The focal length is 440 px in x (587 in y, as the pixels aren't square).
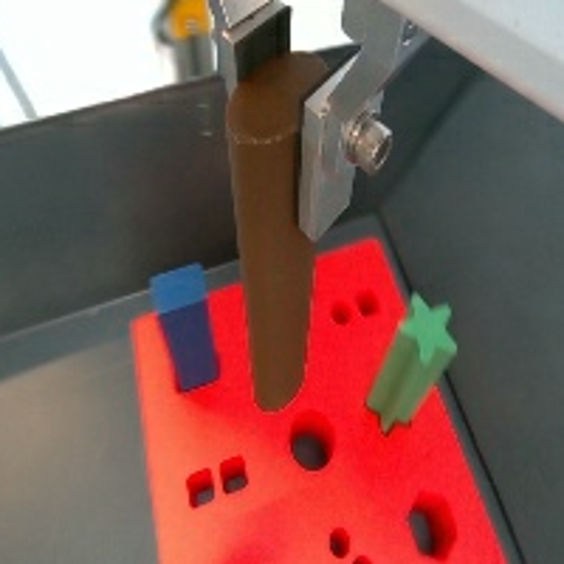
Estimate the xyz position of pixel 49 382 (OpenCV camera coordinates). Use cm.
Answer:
(-21.4, 6.9, 39.8)

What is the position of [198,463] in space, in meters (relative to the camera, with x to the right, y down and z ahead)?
(-0.062, 0.102, 0.330)

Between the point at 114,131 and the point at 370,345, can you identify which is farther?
the point at 370,345

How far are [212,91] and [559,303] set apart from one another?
1.019 ft

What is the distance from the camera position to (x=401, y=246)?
466 mm

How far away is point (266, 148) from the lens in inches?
4.80

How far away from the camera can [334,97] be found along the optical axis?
0.382 ft

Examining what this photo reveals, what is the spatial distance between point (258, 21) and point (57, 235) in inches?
12.35

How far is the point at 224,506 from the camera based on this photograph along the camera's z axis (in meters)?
0.320

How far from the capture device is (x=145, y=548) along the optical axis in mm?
351

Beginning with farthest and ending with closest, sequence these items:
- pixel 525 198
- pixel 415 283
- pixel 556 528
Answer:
pixel 415 283 > pixel 525 198 > pixel 556 528

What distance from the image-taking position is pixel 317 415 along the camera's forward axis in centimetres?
35.6

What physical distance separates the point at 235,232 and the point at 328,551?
0.774ft

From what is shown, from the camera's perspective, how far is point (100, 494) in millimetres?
364

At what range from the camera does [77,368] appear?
1.328 feet

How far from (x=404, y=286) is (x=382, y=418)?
5.81 inches

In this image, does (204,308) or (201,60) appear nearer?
(204,308)

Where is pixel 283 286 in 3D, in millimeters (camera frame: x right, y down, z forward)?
(0, 1, 167)

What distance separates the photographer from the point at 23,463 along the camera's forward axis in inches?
14.56

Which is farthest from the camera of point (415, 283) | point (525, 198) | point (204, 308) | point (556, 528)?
point (415, 283)

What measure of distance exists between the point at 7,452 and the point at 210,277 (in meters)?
0.213

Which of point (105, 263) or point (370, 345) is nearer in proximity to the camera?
point (370, 345)

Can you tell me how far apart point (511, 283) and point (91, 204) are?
0.368m
